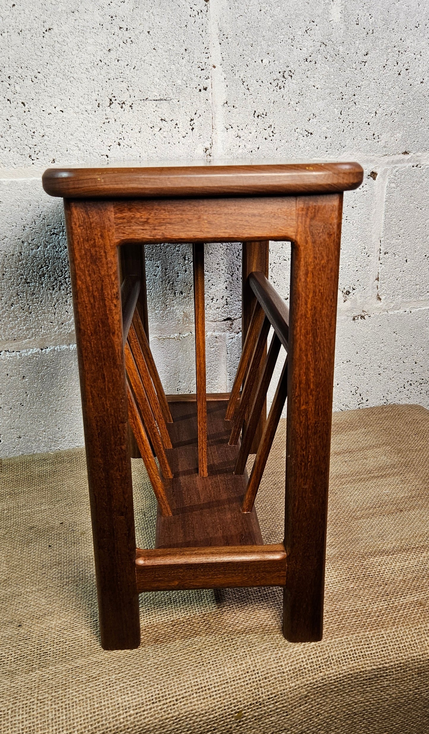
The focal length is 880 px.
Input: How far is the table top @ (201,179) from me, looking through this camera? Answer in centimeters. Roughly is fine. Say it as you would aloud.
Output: Eighty-three centimetres.
